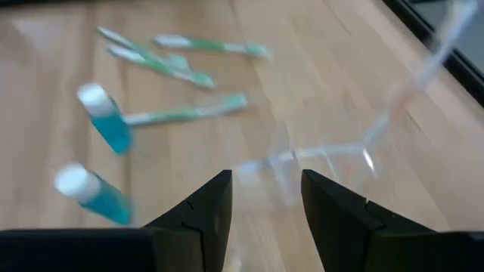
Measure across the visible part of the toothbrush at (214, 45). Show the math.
Physical span ≈ 18.7 cm
Edge pixels: (153, 39), (269, 51)
Apparent span = √((269 - 153)² + (51 - 39)²) = 117 px
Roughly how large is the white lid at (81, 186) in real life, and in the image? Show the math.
Physical span ≈ 3.2 cm
Edge pixels: (60, 170), (94, 196)
Apparent span = √((94 - 60)² + (196 - 170)²) = 43 px
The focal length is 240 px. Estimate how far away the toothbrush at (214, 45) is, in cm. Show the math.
Depth = focal length · physical span / apparent span = 240 · 18.7 / 117 = 38.4 cm
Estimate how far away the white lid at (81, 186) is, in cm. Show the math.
Depth = focal length · physical span / apparent span = 240 · 3.2 / 43 = 17.9 cm
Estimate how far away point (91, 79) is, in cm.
34.5
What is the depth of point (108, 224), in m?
0.249
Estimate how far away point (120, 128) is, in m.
0.265
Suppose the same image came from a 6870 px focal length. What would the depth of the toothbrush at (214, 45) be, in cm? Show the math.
Depth = focal length · physical span / apparent span = 6870 · 18.7 / 117 = 1098.0 cm
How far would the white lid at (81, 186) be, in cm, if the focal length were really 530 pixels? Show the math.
Depth = focal length · physical span / apparent span = 530 · 3.2 / 43 = 39.4 cm
